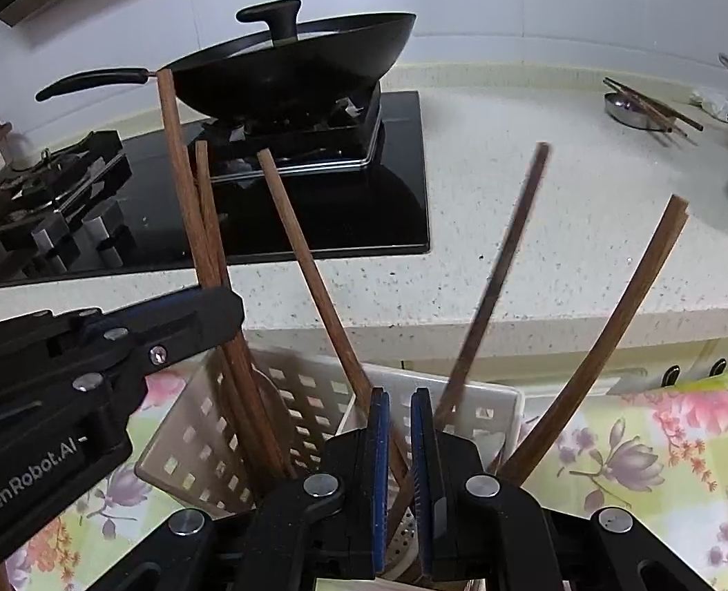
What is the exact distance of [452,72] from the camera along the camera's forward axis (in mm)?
685

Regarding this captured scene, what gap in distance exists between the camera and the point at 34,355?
0.11 m

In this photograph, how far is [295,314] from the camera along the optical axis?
0.956 ft

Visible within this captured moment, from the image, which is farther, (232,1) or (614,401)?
(232,1)

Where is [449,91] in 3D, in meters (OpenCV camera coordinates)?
(0.142, -0.353, 0.667)

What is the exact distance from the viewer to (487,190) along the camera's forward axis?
1.267 ft

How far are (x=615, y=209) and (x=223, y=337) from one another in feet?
1.19

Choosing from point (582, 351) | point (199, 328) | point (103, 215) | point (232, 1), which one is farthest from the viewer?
point (232, 1)

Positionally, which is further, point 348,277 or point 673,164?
point 673,164

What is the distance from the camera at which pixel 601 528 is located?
5.9cm

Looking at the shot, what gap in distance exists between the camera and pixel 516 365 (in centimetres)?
30.6

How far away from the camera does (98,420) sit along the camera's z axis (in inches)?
2.78

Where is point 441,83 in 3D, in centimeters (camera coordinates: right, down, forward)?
(13.4, -38.5, 69.6)

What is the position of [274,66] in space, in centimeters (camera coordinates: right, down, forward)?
(-8.4, -20.6, 34.1)

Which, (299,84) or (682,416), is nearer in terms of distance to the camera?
(682,416)

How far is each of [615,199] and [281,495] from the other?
0.41 m

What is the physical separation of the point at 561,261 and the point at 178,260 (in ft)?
1.06

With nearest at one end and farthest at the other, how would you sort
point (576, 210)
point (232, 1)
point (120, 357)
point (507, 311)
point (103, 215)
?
1. point (120, 357)
2. point (507, 311)
3. point (576, 210)
4. point (103, 215)
5. point (232, 1)

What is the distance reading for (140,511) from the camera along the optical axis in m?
0.28

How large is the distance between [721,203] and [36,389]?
54.6cm

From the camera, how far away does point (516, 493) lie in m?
0.07

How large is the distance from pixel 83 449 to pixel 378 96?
21.30 inches

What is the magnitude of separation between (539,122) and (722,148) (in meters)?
0.31
